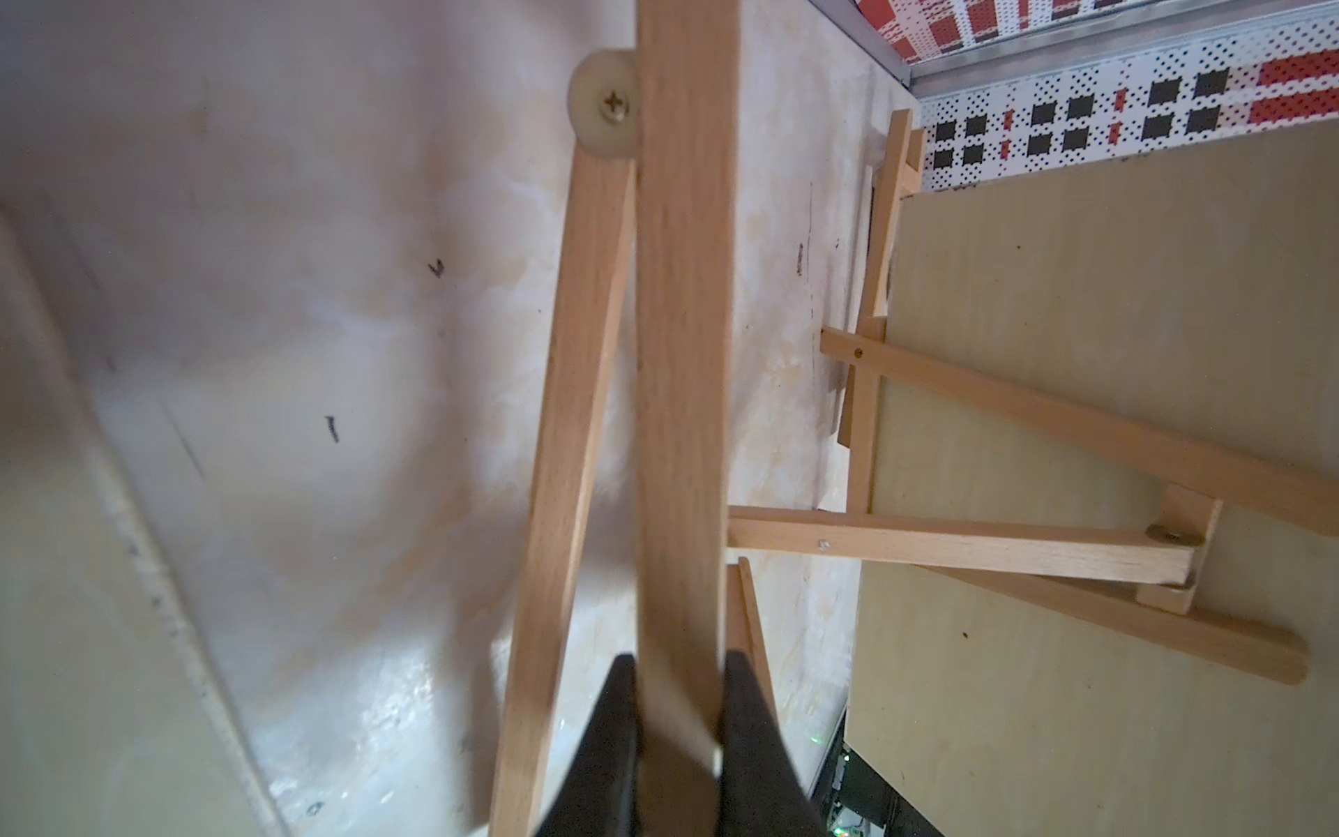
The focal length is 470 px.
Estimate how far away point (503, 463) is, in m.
0.156
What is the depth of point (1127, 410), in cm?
25.0
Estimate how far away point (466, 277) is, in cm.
13.8
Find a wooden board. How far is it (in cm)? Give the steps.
Location: (560, 507)
Endpoints: (532, 490), (590, 498)
Span in the image = sqrt((590 - 532)^2 + (498 - 490)^2) = 59 px
Physical span ≈ 1.4 cm
Distance from the camera = focal length * physical span / span in the image = 470 * 1.4 / 59 = 11.2 cm
